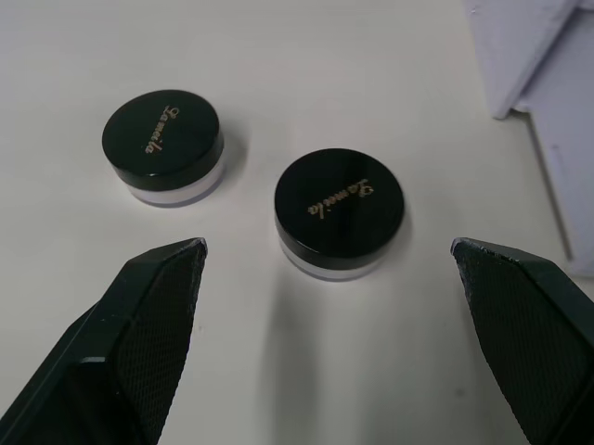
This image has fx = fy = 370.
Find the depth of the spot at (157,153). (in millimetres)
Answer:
169
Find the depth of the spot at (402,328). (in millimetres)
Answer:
152
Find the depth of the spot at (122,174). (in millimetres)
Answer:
171
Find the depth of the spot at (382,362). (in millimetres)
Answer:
146
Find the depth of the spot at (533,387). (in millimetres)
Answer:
67
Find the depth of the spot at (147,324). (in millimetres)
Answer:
65
